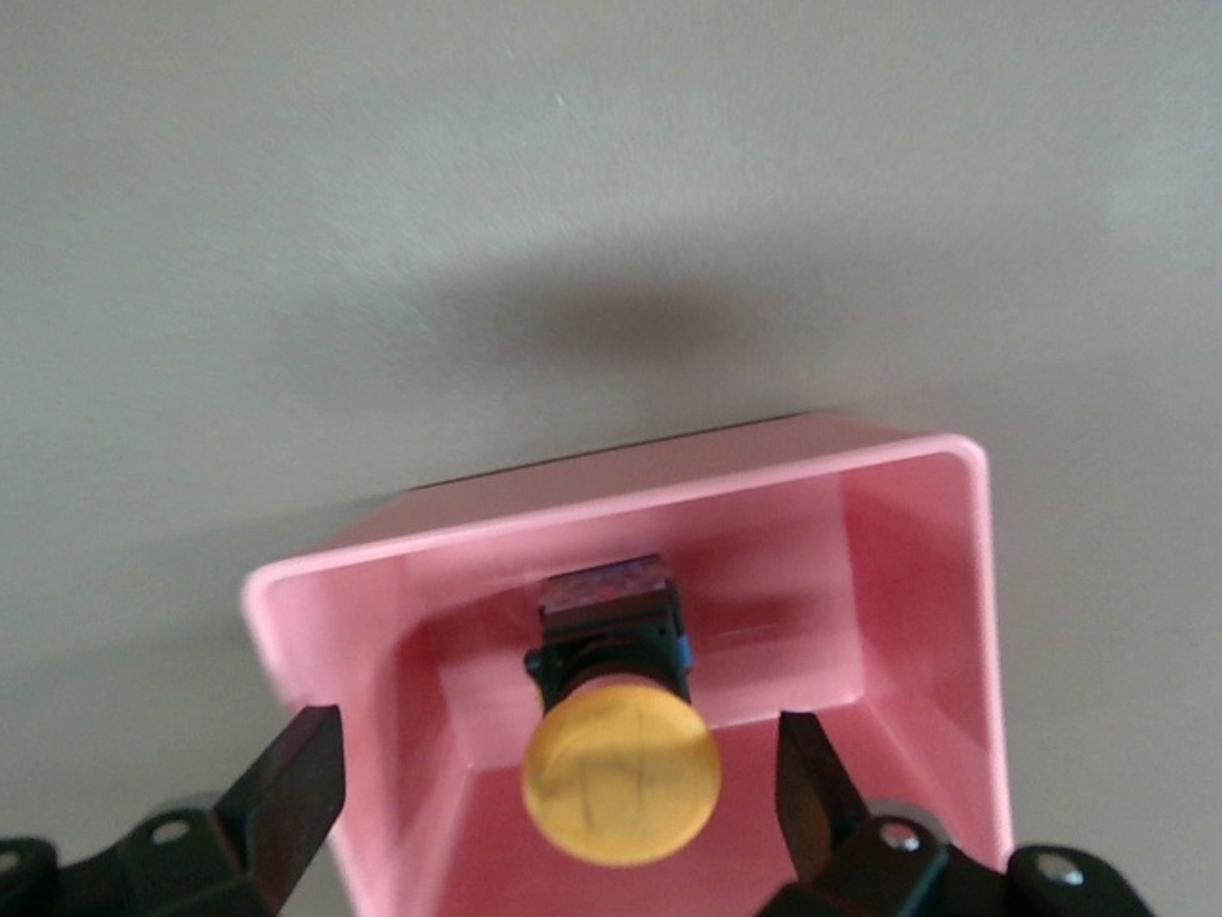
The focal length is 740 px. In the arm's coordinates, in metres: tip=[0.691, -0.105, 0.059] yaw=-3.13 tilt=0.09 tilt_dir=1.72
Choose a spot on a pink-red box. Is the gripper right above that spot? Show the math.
Pink-red box: pixel (825, 543)
Where the gripper would land: (567, 730)
Error right in the picture: about 0.075 m
Error up in the picture: about 0.022 m
Picture right, in the arm's axes = (cos(yaw), sin(yaw)) = (cos(-3.13), sin(-3.13)) = (-1.000, -0.012)
Picture up, in the arm's axes = (-sin(yaw), cos(yaw)) = (0.012, -1.000)
Move = error right * picture right + error up * picture up = 0.075 * (-1.000, -0.012) + 0.022 * (0.012, -1.000) = (-0.075, -0.023) m
New position = tip + move = (0.691, -0.105) + (-0.075, -0.023) = (0.616, -0.128) m
Length of the move = sqrt((-0.075)^2 + (-0.023)^2) = 0.078 m
Lined up (within 0.02 m)? 0.078 >= 0.02, so no
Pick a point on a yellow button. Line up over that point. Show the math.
Yellow button: pixel (621, 768)
Where the gripper would land: (567, 730)
Error right in the picture: about 0.012 m
Error up in the picture: about 0.005 m (as if seen from straight overhead; perspective puts the point's pixel below the landing spot)
Picture right, in the arm's axes = (cos(yaw), sin(yaw)) = (cos(-3.13), sin(-3.13)) = (-1.000, -0.012)
Picture up, in the arm's axes = (-sin(yaw), cos(yaw)) = (0.012, -1.000)
Move = error right * picture right + error up * picture up = 0.012 * (-1.000, -0.012) + 0.005 * (0.012, -1.000) = (-0.012, -0.005) m
New position = tip + move = (0.691, -0.105) + (-0.012, -0.005) = (0.679, -0.110) m
Length of the move = sqrt((-0.012)^2 + (-0.005)^2) = 0.013 m
Lined up before the move (within 0.02 m)? 0.013 < 0.02, so yes
